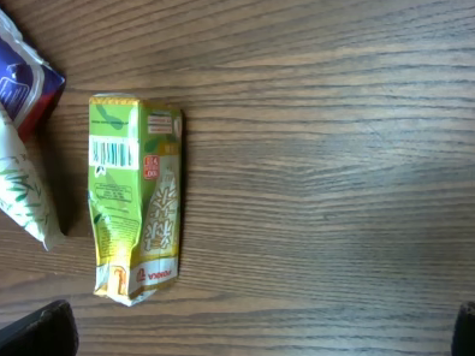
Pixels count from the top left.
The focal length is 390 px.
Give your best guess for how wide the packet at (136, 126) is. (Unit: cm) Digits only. 5.8
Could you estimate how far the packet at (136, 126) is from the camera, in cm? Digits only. 23.6
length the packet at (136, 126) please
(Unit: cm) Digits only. 13.4
